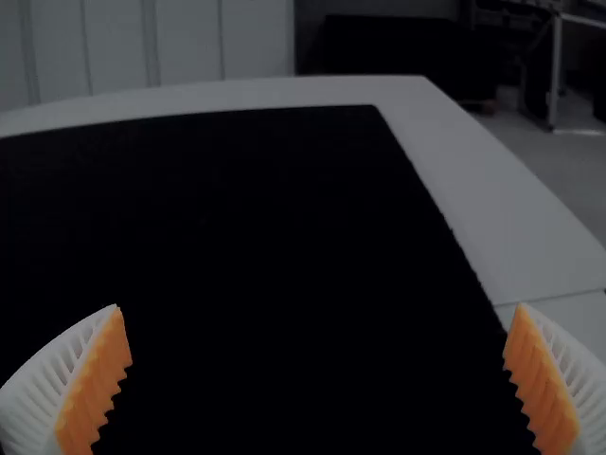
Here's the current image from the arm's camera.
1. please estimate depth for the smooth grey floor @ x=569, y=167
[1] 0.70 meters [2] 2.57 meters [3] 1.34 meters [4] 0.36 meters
[2]
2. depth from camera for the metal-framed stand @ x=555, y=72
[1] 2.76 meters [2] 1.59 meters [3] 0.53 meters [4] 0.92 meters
[1]
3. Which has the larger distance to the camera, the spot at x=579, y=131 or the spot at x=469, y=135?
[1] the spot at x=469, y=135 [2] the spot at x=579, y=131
[2]
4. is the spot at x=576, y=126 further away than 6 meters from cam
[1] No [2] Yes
[1]
